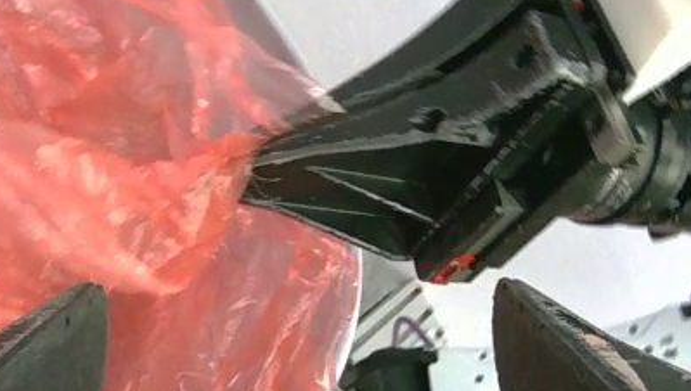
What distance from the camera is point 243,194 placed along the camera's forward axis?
24.6 cm

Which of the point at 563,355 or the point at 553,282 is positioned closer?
the point at 563,355

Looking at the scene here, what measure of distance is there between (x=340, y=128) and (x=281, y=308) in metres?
0.071

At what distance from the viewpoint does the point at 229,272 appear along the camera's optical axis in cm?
26.7

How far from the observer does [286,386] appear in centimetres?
25.2

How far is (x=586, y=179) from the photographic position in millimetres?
220

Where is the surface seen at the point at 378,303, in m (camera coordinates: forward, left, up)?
(0.841, -0.036, -0.122)

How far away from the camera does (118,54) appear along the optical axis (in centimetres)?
25.2

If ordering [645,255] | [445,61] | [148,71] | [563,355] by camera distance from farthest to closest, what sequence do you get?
[645,255], [148,71], [445,61], [563,355]

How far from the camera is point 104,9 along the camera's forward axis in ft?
0.829

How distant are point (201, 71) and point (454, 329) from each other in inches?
28.69

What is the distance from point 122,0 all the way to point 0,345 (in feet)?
0.569

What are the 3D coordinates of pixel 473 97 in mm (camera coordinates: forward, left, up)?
(215, -36, 28)

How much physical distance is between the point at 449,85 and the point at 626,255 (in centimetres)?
65.2

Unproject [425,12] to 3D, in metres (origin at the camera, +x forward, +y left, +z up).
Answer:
(0.842, -0.087, 0.203)

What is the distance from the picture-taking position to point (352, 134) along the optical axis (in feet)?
0.751

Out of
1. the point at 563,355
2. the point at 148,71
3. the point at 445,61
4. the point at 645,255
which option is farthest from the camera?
the point at 645,255

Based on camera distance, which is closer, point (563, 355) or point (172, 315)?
point (563, 355)

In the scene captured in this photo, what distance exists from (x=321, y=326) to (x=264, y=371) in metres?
0.026

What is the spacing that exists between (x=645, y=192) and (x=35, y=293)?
0.190 metres

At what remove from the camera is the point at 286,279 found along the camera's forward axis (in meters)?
0.267

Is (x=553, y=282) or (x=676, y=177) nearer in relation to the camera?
(x=676, y=177)

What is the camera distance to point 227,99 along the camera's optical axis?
246 mm
